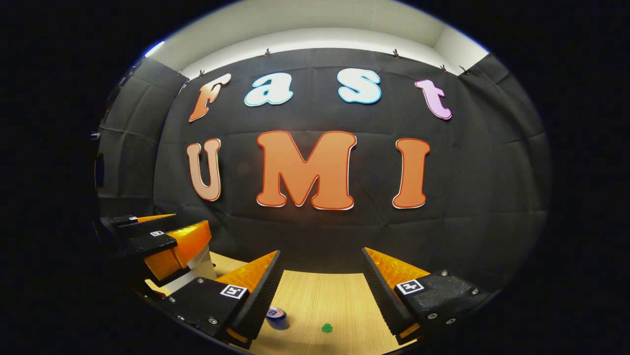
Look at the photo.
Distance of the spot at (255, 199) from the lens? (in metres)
0.562m
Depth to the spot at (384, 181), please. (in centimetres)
51.8cm
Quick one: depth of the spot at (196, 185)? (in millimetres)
588mm
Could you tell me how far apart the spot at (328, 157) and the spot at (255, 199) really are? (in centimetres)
32.3cm
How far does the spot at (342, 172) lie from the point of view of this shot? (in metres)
0.521m
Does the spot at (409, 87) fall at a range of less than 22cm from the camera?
no
